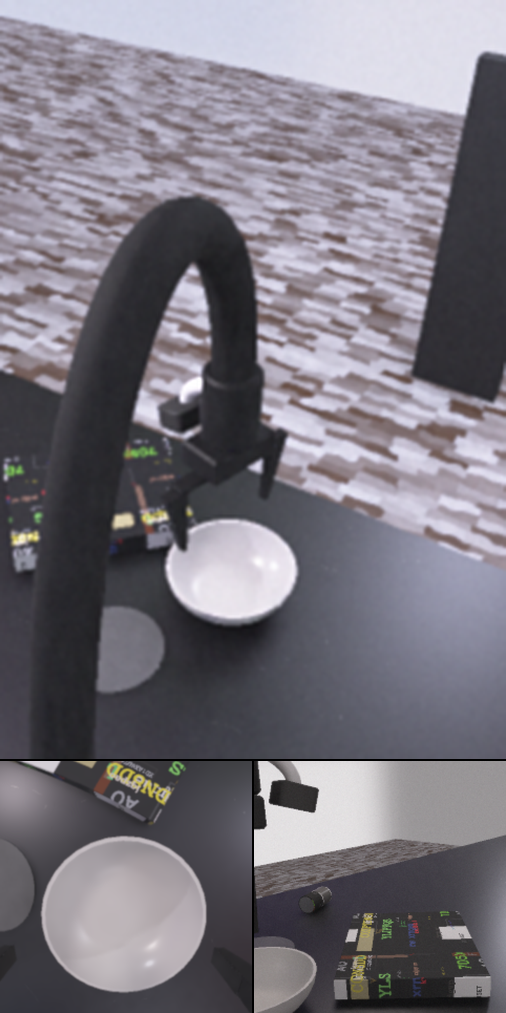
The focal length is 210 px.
foreground pick, the surface at x=239, y=910 vs the surface at x=12, y=776 = surface at x=12, y=776
foreground pick, the surface at x=51, y=812 vs the surface at x=199, y=952 = surface at x=51, y=812
foreground pick, the surface at x=123, y=796 vs the surface at x=80, y=891 = surface at x=123, y=796
the bowl at x=124, y=914 depth (from camera) (cm) = 20.0
